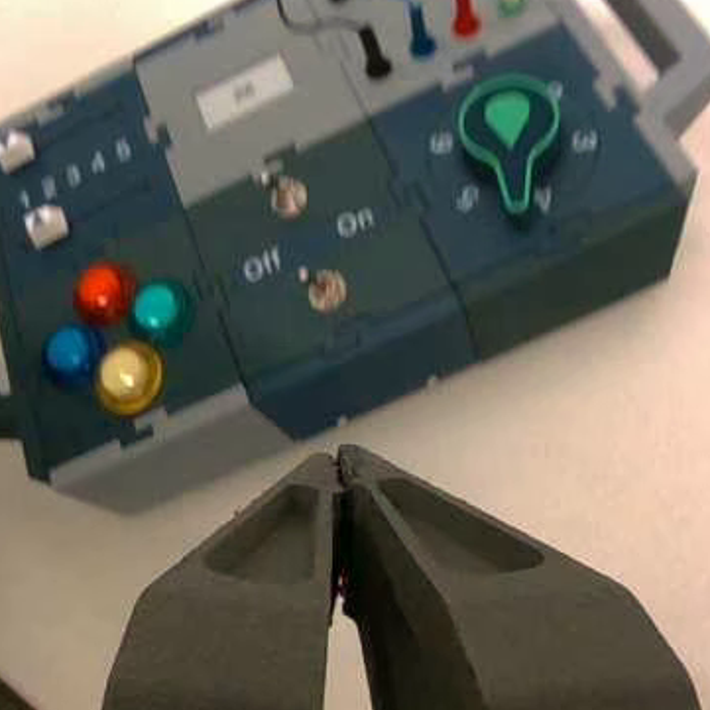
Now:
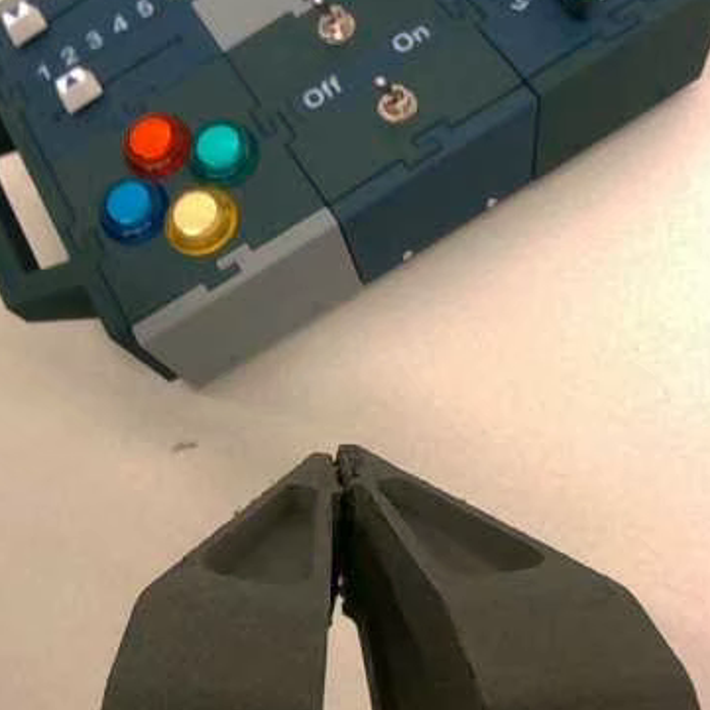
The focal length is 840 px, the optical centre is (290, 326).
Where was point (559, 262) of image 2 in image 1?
hidden
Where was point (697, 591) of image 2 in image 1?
out of view
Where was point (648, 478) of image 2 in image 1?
out of view
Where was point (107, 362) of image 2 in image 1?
hidden
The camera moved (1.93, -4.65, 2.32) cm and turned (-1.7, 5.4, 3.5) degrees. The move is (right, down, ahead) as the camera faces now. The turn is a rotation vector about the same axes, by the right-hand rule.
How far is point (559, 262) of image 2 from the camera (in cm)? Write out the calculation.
In image 1: hidden, so can't triangulate
Depth by eye ≈ 42.2 cm
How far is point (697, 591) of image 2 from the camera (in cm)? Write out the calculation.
In image 1: out of view, so can't triangulate
Depth by eye ≈ 36.2 cm
